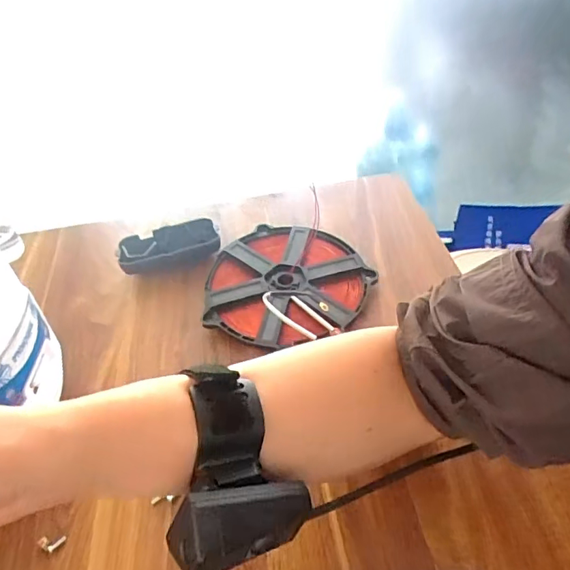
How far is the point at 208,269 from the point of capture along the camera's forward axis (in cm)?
52.2

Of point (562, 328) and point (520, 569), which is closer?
point (562, 328)

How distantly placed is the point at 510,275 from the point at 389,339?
3.26 inches

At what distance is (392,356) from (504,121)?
3.886 ft

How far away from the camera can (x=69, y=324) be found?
20.66 inches

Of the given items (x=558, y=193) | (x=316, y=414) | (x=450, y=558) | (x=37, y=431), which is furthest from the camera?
(x=558, y=193)

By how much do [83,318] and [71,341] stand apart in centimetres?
2.7

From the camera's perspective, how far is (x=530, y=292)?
0.841 ft

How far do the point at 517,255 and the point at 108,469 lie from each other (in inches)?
9.46

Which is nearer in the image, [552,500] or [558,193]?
[552,500]

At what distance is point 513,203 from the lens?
1.49m

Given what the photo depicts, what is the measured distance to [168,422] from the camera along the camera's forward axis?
0.804ft

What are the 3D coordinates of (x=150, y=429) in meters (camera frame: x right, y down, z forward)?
(-0.066, 0.070, 0.241)

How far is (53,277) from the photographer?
0.60 metres

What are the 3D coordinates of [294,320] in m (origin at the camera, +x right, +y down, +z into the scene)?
(0.008, 0.033, 0.451)

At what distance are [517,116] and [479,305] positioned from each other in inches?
47.22

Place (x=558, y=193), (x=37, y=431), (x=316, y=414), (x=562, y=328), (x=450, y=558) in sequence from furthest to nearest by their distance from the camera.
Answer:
(x=558, y=193), (x=450, y=558), (x=316, y=414), (x=562, y=328), (x=37, y=431)

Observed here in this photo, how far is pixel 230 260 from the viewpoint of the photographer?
523 mm

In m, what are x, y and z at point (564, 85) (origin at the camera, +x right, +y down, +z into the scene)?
(0.700, -0.499, 1.237)

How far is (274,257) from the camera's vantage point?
53.2 centimetres

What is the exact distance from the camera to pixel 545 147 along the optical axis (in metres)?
1.38

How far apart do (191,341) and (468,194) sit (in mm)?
1253

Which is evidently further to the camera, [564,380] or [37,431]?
[564,380]
